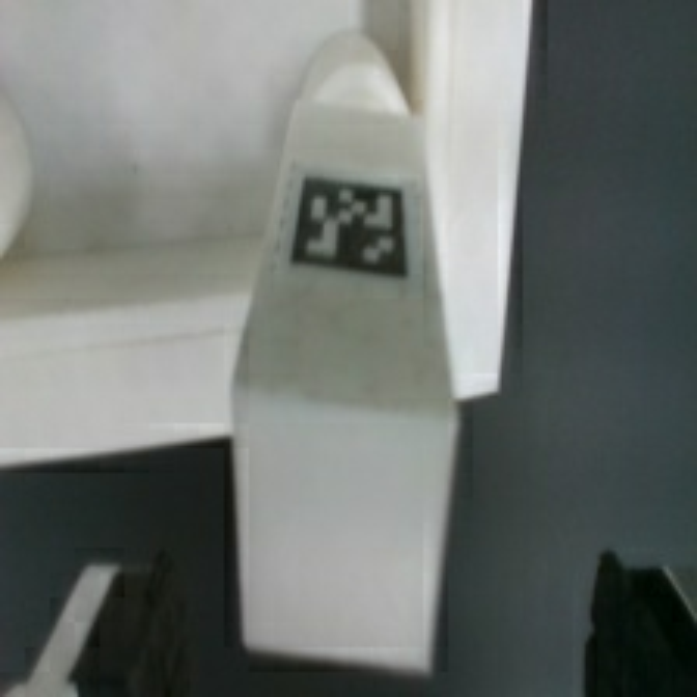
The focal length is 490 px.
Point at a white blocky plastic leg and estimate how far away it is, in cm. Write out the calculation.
Position in the image: (343, 409)
Endpoints: (241, 354), (446, 354)
Size in pixels = 446 - 241 = 205 px
True size ≈ 3.0 cm
Depth = focal length · true size / size in pixels = 490 · 3.0 / 205 = 7.2 cm
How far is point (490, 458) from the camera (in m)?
0.204
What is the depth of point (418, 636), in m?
0.079
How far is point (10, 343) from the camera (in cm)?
14.0
